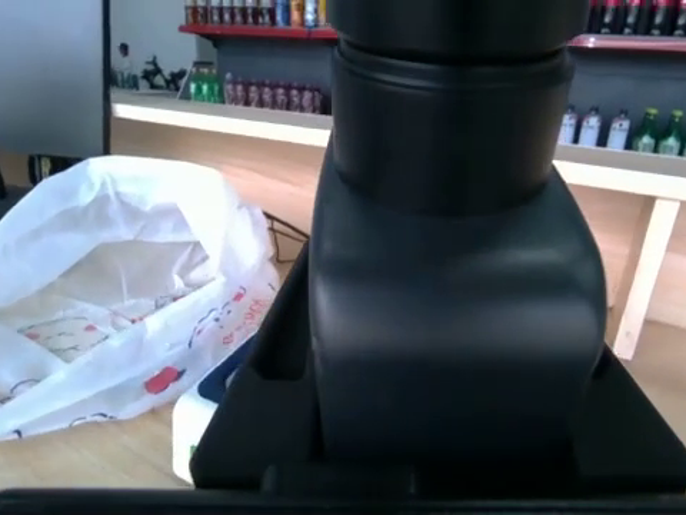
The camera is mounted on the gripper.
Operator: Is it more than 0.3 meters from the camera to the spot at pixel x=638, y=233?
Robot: yes
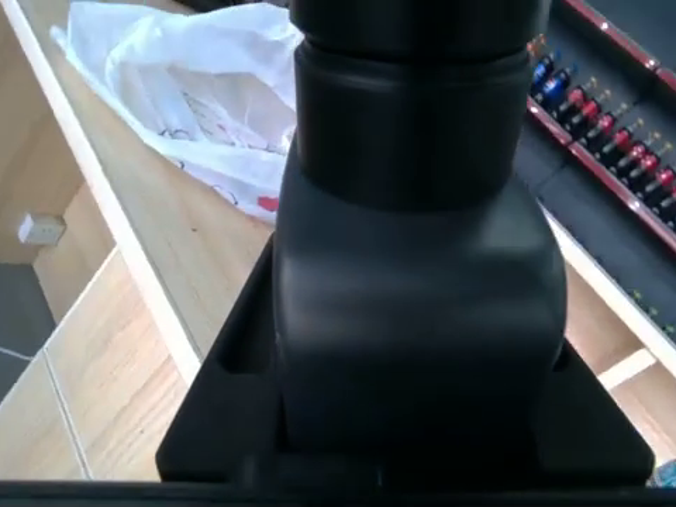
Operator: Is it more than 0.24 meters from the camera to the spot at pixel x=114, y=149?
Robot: yes
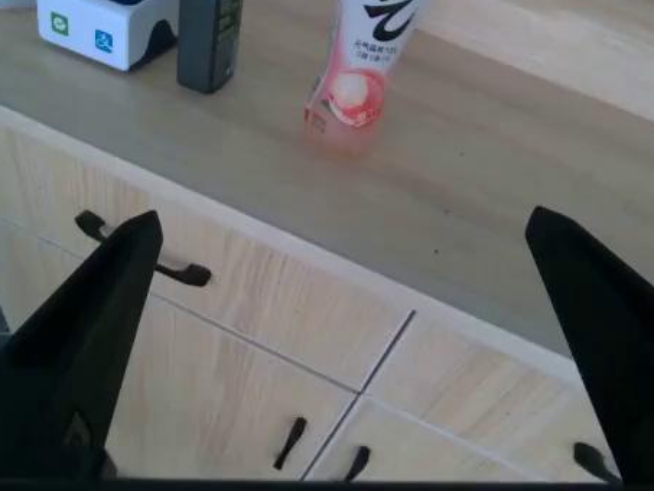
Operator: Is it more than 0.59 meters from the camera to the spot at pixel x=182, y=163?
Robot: no
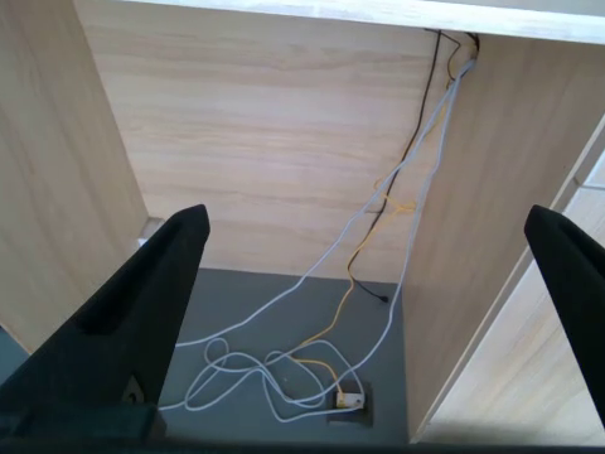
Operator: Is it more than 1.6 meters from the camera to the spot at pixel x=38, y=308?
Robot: no
